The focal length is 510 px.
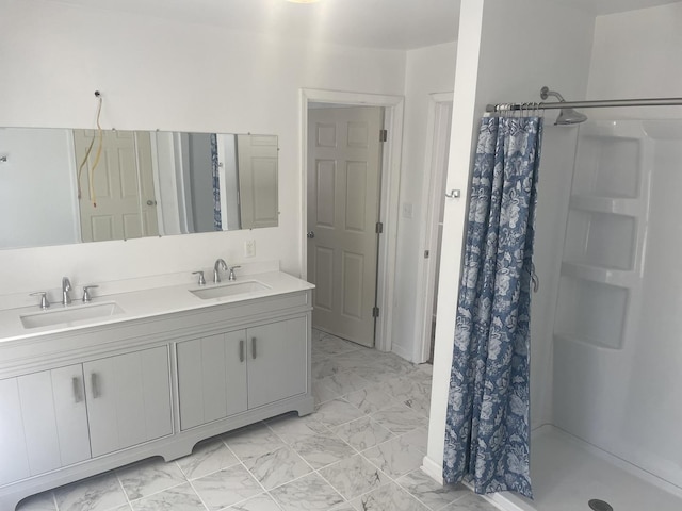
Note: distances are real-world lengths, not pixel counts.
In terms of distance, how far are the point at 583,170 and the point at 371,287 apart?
1.93 m

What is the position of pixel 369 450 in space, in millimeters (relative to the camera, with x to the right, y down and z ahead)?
(161, 1116, 2920)

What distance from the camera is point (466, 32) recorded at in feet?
7.29

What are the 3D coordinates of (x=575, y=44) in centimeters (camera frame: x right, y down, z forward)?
(122, -109, 265)

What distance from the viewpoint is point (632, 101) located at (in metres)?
2.01

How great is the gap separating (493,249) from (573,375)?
4.00 feet

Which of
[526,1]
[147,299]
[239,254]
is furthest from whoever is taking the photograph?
[239,254]

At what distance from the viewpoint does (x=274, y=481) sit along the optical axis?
264cm

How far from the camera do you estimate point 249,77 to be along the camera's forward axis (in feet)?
10.6

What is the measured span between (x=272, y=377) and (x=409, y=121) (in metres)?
2.15

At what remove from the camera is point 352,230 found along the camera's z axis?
14.1 feet

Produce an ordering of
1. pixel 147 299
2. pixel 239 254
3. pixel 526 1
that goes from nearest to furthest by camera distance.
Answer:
pixel 526 1 < pixel 147 299 < pixel 239 254

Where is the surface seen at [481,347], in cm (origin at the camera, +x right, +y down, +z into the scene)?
(64, 42, 235)

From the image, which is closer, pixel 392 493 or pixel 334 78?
pixel 392 493

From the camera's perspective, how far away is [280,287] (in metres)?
3.09

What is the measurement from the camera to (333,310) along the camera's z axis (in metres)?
4.61

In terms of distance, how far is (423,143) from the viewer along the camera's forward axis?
148 inches

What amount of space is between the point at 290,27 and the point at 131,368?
6.98 ft

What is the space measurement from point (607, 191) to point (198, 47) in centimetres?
245

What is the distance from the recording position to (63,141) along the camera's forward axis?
8.71 feet

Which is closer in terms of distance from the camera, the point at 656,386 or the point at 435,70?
the point at 656,386

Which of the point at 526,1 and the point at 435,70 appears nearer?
the point at 526,1

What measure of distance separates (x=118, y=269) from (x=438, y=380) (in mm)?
1879
